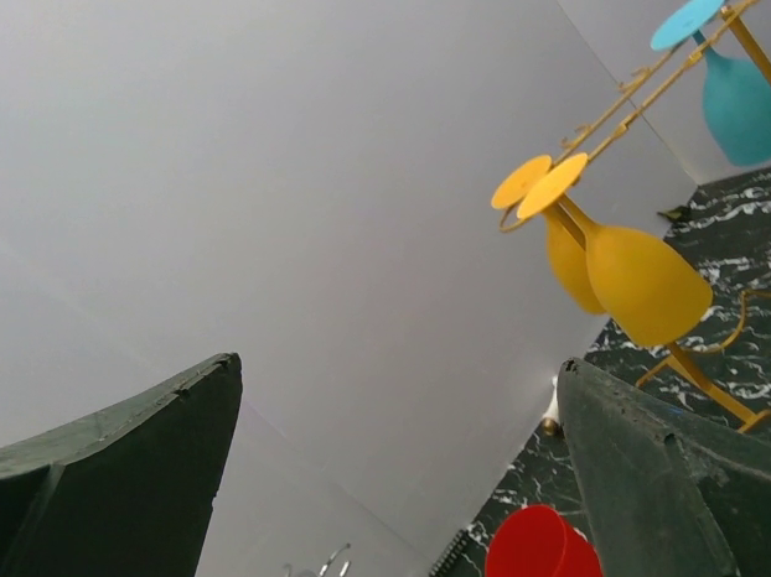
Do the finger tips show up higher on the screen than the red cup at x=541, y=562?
yes

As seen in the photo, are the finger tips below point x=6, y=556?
no

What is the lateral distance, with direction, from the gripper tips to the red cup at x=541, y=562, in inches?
right by 4.8 in

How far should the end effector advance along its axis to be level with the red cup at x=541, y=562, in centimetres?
4.1 cm

